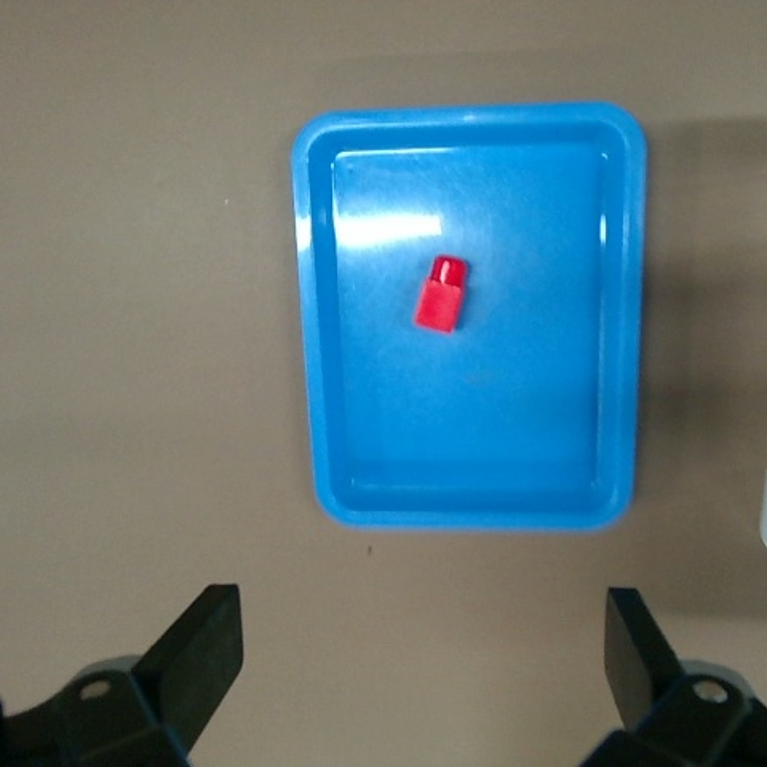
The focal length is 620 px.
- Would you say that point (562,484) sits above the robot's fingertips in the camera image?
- Yes
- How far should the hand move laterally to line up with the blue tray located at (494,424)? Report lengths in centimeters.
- Right: 3.7 cm
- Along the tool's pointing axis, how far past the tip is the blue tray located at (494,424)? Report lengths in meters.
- 0.369 m
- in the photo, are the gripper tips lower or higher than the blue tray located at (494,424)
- Lower
